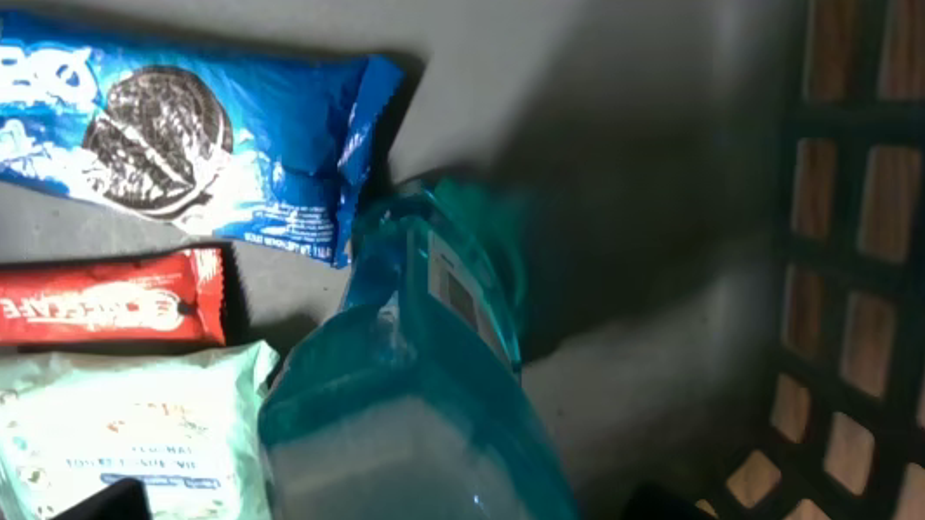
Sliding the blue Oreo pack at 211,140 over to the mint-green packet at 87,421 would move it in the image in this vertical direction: down.
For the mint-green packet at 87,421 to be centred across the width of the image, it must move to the right.
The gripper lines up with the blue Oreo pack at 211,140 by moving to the left.
